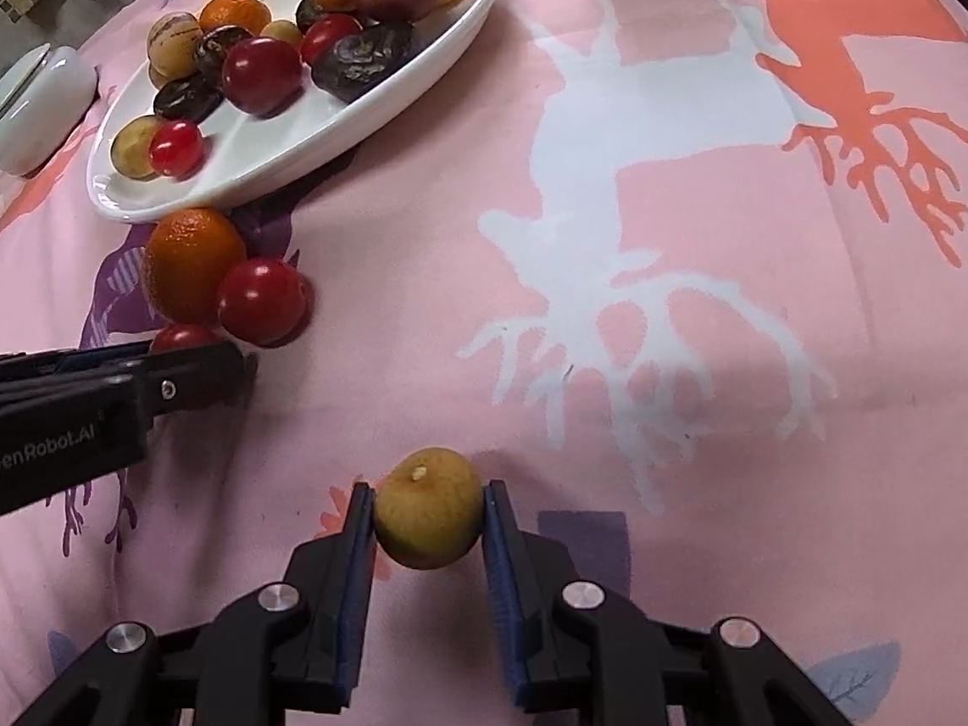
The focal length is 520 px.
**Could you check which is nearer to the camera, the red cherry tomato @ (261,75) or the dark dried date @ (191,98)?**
red cherry tomato

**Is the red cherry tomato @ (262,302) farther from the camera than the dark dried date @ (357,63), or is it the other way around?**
dark dried date

